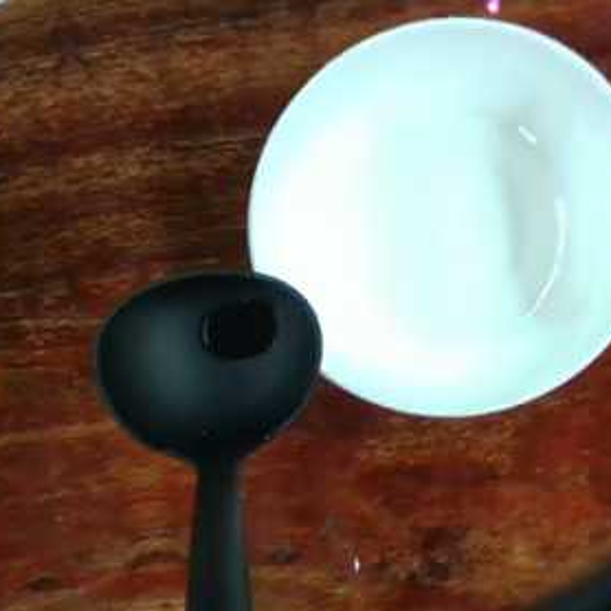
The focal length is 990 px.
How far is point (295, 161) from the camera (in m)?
0.497
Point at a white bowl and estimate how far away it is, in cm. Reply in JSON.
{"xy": [456, 196], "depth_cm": 53.8}
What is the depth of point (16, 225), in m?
0.584
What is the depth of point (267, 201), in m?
0.482
